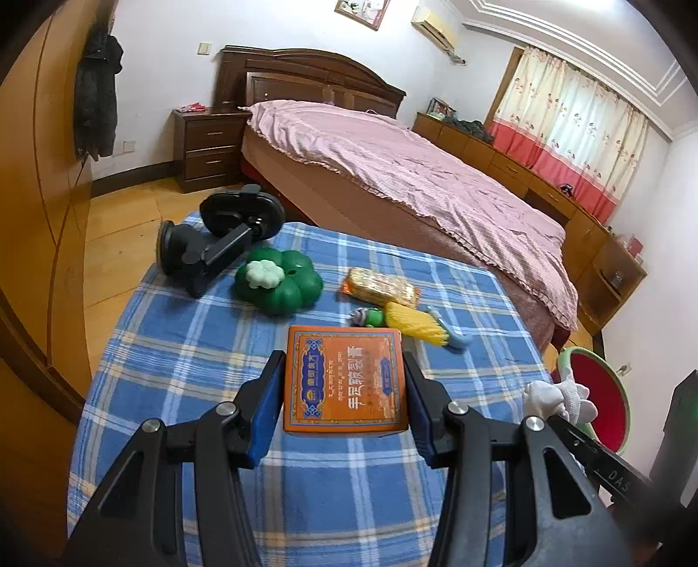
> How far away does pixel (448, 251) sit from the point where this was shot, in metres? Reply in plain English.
Looking through the camera, pixel (448, 251) is about 0.833 m away.
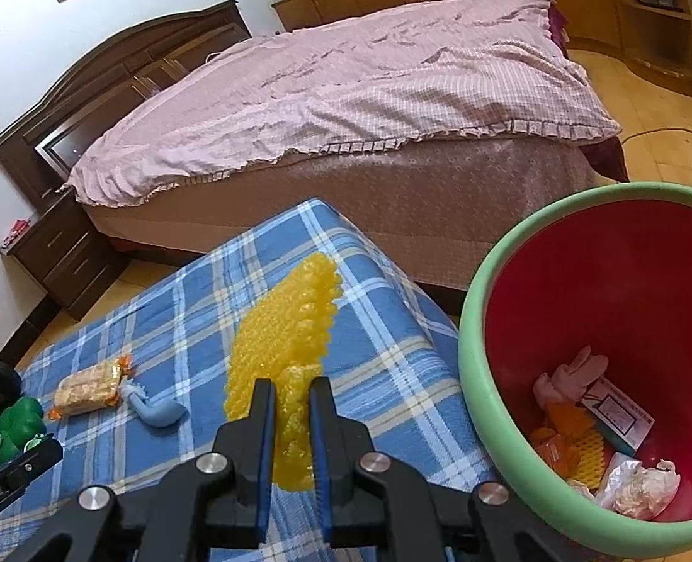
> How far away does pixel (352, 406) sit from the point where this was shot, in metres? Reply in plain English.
Looking through the camera, pixel (352, 406) is about 0.220 m away.
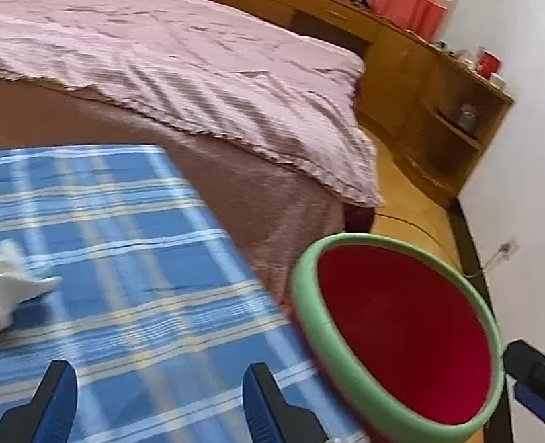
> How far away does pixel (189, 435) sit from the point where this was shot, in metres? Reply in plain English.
Looking through the camera, pixel (189, 435) is about 0.221 m away.
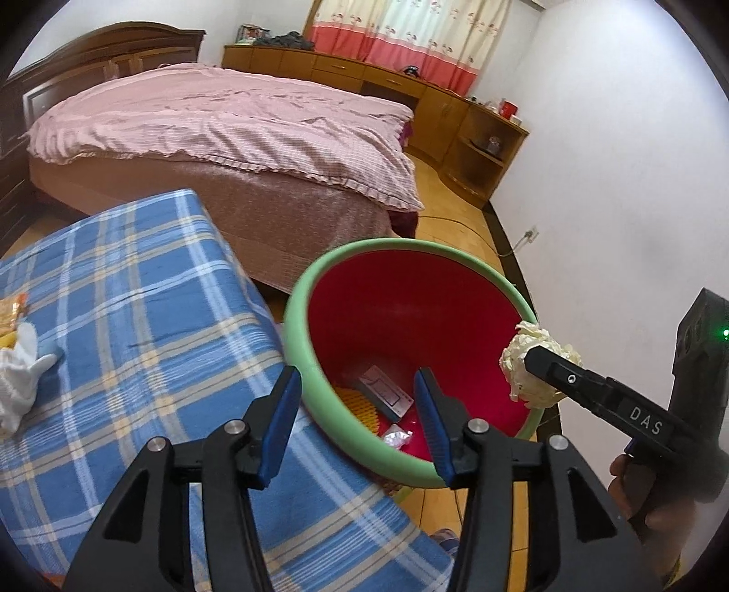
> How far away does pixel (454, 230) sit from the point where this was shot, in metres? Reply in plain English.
Looking through the camera, pixel (454, 230) is about 1.687 m away.
